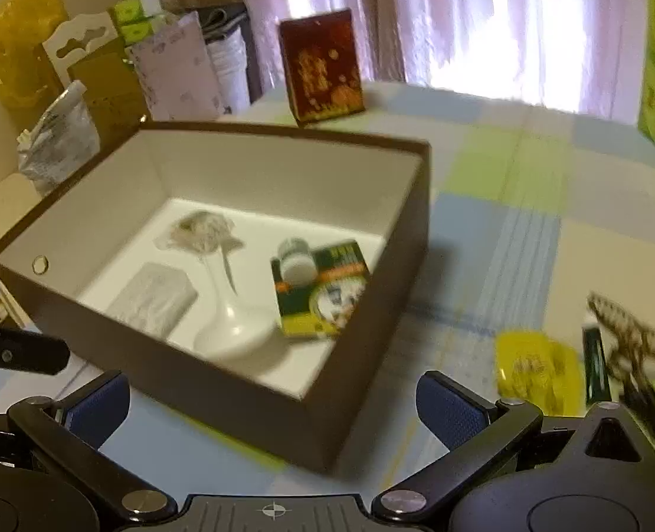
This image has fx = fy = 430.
Please report how much more distance separates the camera from point 189,325 than from point 365,291. Answer: about 14.7 cm
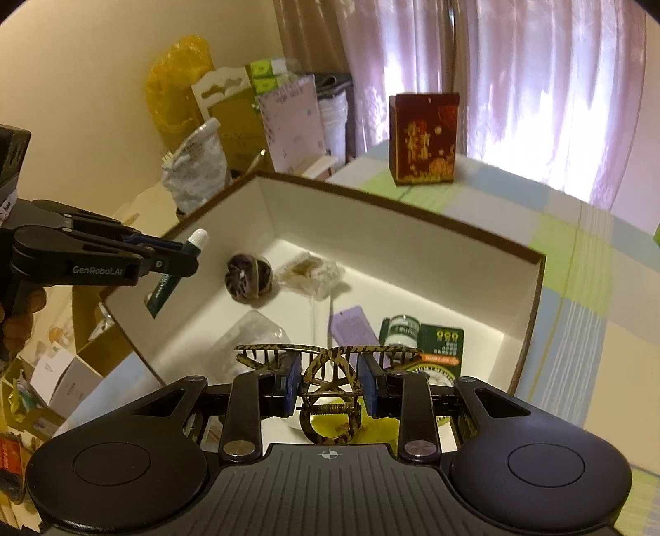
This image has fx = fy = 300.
Please report how much more distance separates the camera from point 364,118 than from point 305,118. Answer: about 33.9 cm
